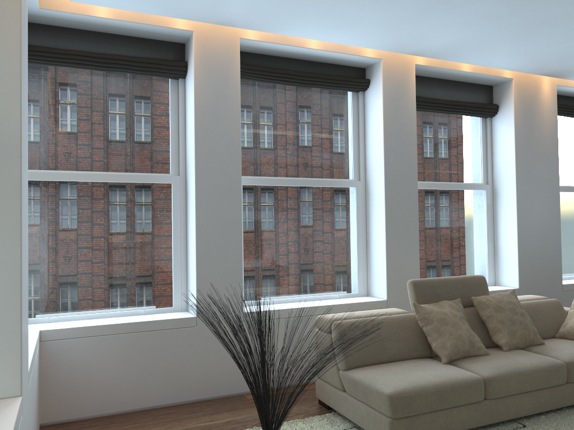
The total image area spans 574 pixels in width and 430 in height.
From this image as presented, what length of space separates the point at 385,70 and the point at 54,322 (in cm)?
368

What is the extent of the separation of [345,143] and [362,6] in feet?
5.30

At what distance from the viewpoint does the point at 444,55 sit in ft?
15.5

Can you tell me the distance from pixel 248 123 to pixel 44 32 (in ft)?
5.90

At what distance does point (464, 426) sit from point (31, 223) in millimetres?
3441

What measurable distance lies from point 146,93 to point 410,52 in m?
2.43

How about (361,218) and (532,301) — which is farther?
(361,218)

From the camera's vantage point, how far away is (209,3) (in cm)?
355

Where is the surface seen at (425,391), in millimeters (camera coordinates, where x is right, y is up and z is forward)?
(862, -1099, 3088)

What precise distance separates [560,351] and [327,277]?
2.05 meters

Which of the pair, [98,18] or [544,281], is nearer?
[98,18]

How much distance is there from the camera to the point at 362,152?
16.7ft

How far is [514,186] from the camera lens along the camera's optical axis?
551 cm

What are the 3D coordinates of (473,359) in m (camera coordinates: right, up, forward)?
(1.37, -1.06, 3.64)

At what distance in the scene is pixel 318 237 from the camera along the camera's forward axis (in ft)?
15.9

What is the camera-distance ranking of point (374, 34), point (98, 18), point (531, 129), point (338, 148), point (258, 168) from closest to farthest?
point (98, 18)
point (374, 34)
point (258, 168)
point (338, 148)
point (531, 129)

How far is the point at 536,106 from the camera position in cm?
565

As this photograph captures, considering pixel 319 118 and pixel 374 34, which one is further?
pixel 319 118

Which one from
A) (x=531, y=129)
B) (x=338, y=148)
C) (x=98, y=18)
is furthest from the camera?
(x=531, y=129)

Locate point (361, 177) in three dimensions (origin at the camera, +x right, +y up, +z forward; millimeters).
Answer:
(763, 386, 5065)

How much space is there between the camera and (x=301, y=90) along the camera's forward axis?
486cm

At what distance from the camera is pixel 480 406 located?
3.27 metres

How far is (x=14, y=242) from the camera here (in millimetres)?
2132
